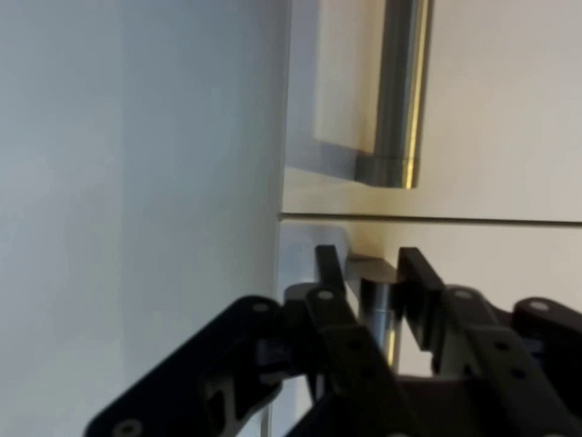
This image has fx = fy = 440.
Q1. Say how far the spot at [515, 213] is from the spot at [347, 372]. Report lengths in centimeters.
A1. 14.1 centimeters

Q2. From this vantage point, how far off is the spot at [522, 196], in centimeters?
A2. 19.3 centimeters

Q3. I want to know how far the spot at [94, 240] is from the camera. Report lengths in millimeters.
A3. 485 millimeters

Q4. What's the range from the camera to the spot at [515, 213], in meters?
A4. 0.194 meters

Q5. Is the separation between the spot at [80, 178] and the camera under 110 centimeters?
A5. yep

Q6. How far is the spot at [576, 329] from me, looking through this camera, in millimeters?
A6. 107 millimeters

